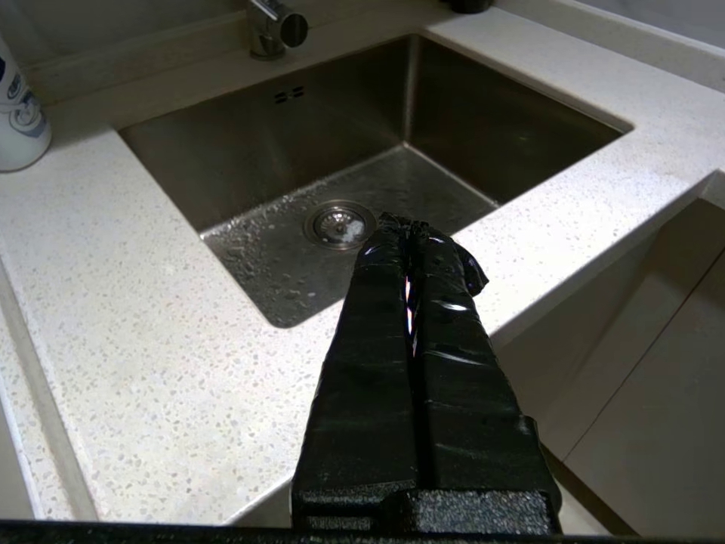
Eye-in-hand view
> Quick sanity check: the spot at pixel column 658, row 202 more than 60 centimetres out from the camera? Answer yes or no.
No
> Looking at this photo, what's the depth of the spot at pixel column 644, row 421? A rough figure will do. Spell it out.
Eighty-two centimetres
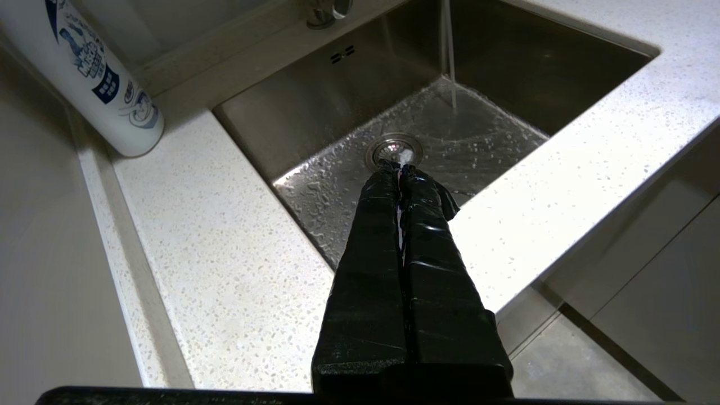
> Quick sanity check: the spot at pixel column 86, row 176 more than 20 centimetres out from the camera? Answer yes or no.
Yes
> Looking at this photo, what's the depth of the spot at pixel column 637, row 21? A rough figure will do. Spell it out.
Fifty centimetres
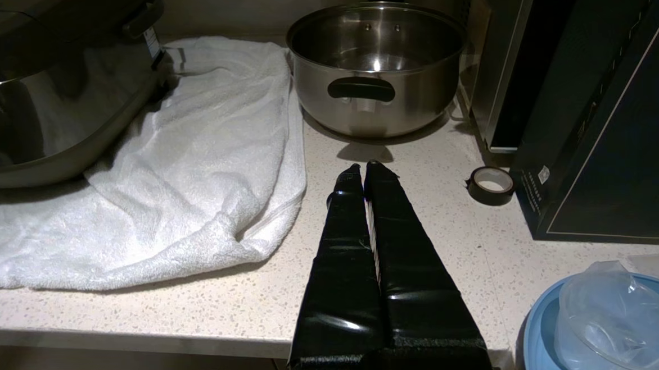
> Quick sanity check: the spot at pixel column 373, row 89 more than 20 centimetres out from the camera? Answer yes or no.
Yes
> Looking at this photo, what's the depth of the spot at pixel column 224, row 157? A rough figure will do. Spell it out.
Fifty centimetres
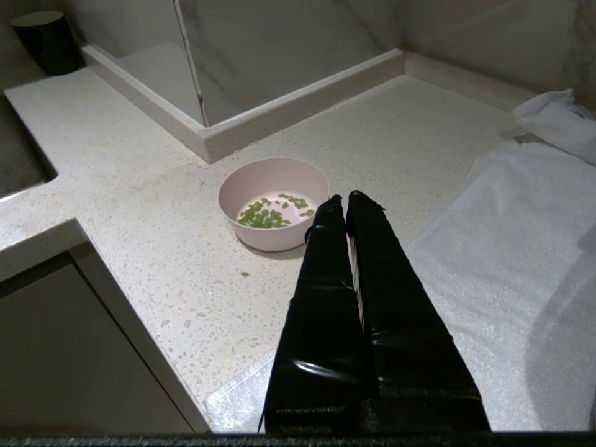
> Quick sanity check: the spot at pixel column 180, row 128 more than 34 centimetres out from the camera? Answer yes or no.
Yes
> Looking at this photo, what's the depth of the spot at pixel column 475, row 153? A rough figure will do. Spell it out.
Fifty-three centimetres
